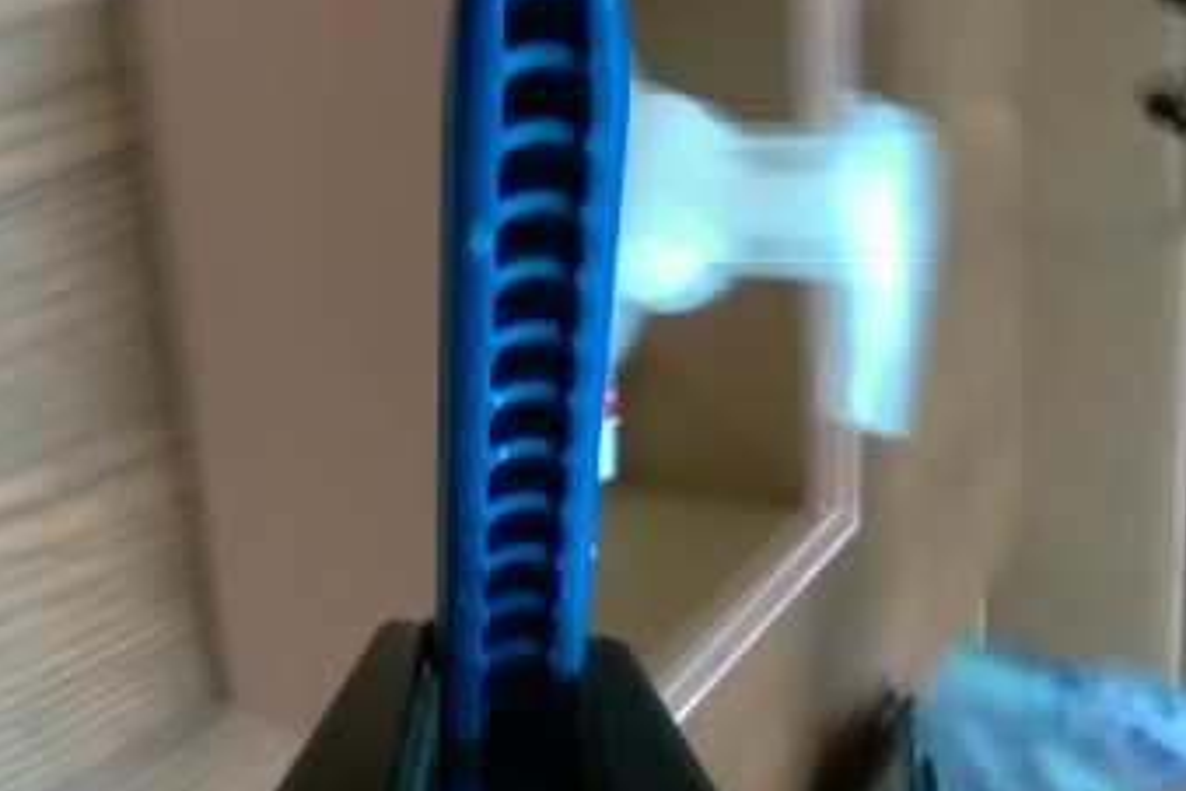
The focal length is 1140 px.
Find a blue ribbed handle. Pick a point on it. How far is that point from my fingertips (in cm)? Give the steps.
Where the fingertips would meet: at (483, 683), depth ≈ 9.5 cm
Blue ribbed handle: at (540, 36), depth ≈ 7.1 cm
Forward = object depth - fingertip depth = 7.1 - 9.5 = -2.4 cm
Right of the fingertips ≈ 0.4 cm
Down from the fingertips ≈ -4.9 cm
Total distance = √(forward² + right² + down²) = √((-2.4)² + 0.4² + (-4.9)²) = 5.5 cm
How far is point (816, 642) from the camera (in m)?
0.638
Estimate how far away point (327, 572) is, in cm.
25.6
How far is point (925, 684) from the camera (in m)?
0.820
